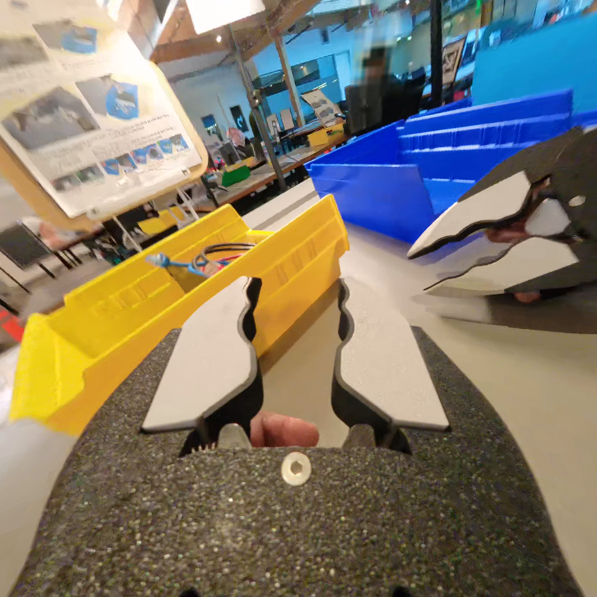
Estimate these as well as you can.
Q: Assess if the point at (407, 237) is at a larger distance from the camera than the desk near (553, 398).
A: yes
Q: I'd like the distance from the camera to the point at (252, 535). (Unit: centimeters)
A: The camera is 4.1cm from the point at (252, 535).
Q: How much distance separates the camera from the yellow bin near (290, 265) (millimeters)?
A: The depth is 245mm.
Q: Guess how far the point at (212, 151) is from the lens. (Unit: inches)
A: That's 154.2in.
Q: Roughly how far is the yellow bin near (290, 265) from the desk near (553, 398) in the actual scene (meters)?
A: About 0.207m, straight-line.
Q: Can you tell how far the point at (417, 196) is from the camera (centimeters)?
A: 26.4cm, roughly.
